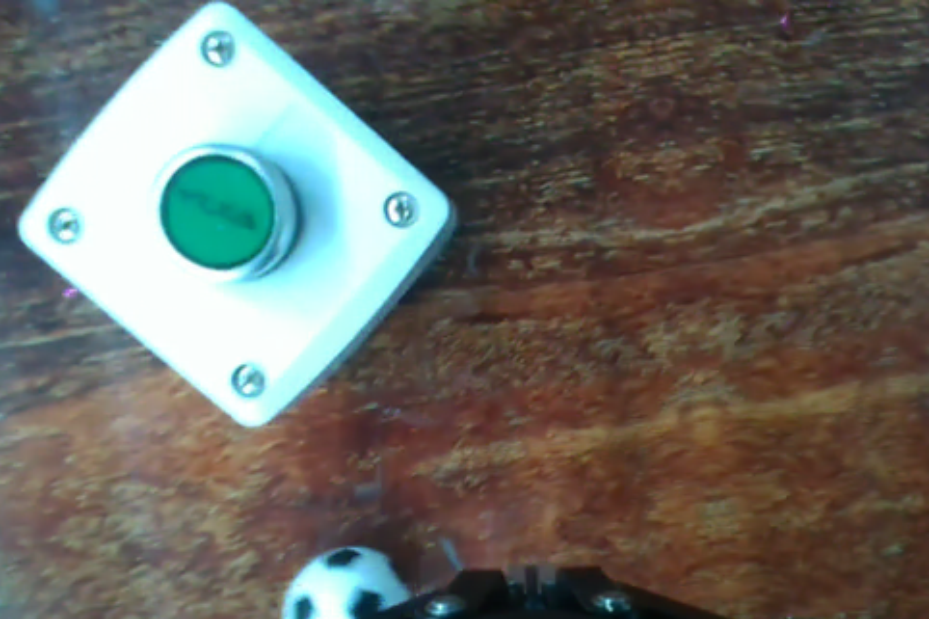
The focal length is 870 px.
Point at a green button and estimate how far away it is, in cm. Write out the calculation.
Location: (216, 209)
Edges: (160, 212), (274, 212)
Size in pixels = 274 - 160 = 114 px
Real size: about 2.3 cm
Distance = focal length * real size / size in pixels = 870 * 2.3 / 114 = 17.6 cm
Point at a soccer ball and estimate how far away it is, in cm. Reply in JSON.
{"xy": [344, 587], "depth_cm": 24.7}
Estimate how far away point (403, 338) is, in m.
0.272
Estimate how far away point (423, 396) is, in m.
0.274
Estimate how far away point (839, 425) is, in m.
0.283
